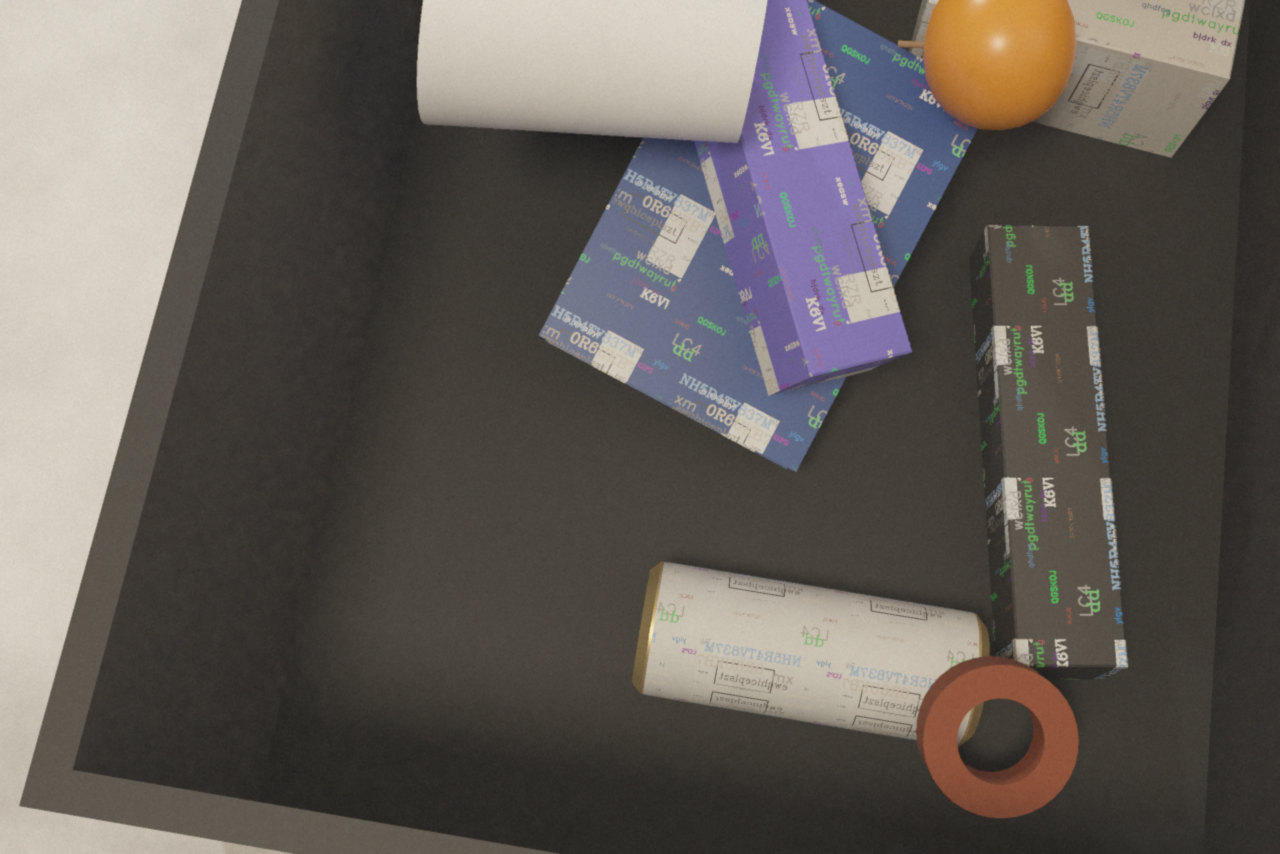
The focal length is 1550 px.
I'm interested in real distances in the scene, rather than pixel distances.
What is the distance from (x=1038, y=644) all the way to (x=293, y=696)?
0.985 feet

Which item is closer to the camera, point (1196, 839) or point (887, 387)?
point (1196, 839)

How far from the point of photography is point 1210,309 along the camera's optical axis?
2.259 feet

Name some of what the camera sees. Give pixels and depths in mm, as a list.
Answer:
- box (1046, 453): 630 mm
- can (798, 650): 588 mm

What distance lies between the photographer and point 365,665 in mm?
637

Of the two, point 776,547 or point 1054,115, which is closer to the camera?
point 776,547

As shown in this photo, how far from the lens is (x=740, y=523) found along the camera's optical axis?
0.66 metres

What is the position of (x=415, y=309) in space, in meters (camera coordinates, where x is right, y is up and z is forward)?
(-0.099, 0.052, 0.683)

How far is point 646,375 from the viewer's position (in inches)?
24.52

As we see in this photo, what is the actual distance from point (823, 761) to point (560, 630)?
12.0 centimetres

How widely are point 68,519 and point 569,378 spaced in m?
0.22

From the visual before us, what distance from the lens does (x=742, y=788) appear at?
62.4 cm

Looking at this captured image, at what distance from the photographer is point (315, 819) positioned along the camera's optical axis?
1.340ft

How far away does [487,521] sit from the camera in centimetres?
65.5

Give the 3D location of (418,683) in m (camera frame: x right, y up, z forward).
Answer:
(-0.091, -0.105, 0.635)

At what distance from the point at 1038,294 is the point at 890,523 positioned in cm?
11.5

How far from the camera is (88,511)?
657 millimetres
